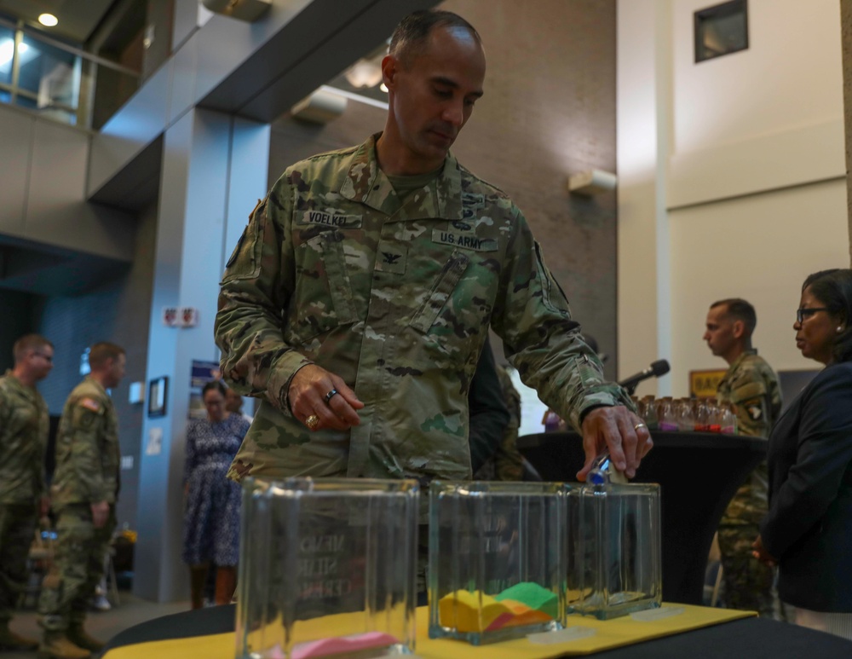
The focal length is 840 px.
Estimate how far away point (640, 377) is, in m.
3.21
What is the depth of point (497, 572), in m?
0.89
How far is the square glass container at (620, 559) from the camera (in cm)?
104.3
